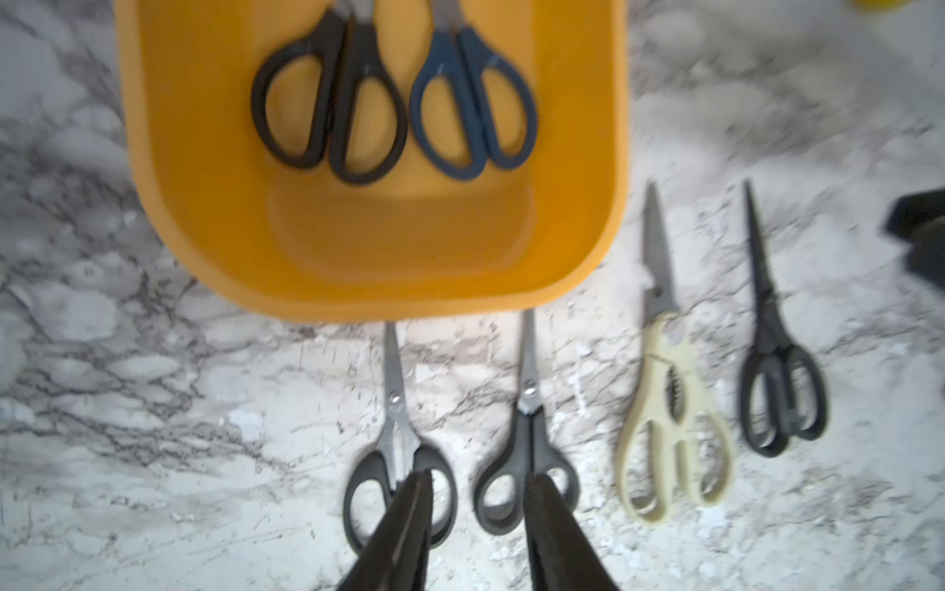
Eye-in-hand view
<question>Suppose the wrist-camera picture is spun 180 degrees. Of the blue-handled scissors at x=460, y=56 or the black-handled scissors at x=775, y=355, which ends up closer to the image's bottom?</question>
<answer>the blue-handled scissors</answer>
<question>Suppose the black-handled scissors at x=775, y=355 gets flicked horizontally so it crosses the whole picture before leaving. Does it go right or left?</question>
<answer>left</answer>
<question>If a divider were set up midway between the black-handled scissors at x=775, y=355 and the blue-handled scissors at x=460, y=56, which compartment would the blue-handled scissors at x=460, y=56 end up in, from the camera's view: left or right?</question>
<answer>left</answer>
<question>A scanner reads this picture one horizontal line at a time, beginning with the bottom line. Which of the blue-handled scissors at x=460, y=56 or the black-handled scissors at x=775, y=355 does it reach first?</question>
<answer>the black-handled scissors</answer>
